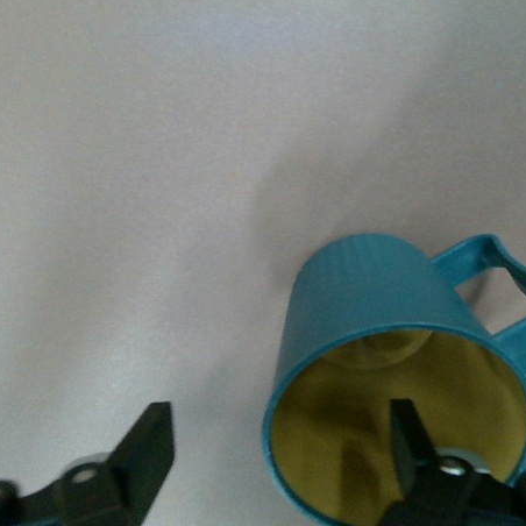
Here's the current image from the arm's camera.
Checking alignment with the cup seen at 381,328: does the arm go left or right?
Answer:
right
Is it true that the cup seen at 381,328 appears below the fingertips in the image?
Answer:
no
